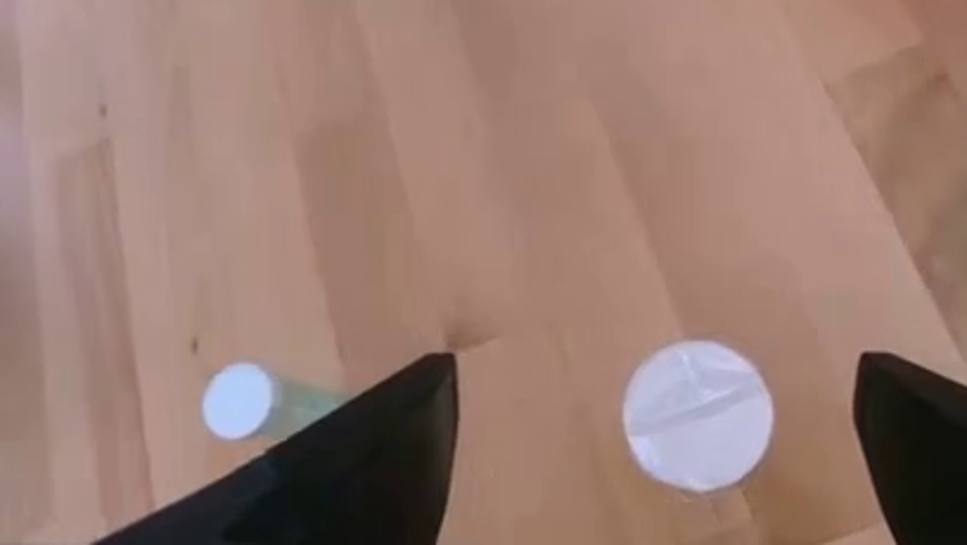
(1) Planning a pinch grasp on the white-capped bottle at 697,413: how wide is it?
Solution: Approximately 4.5 centimeters
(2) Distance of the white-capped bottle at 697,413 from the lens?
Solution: Approximately 23.4 centimeters
